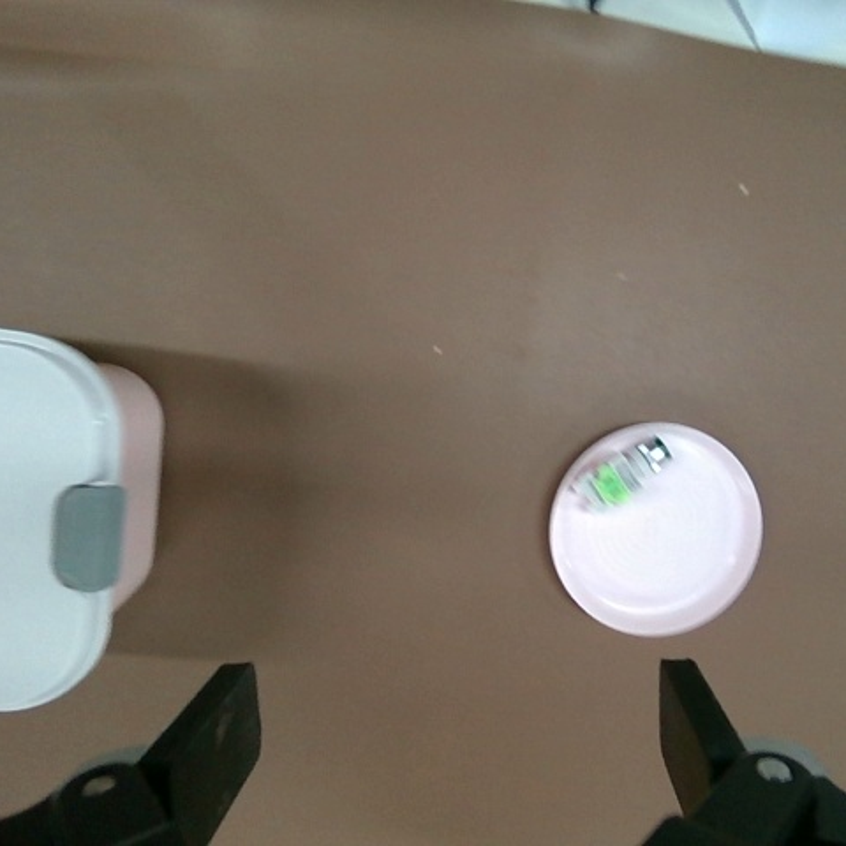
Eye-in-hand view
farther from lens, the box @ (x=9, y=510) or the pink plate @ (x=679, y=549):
The pink plate.
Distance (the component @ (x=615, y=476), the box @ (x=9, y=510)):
42.3 cm.
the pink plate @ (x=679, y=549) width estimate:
18.6 cm.
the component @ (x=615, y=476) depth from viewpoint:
56.6 cm.
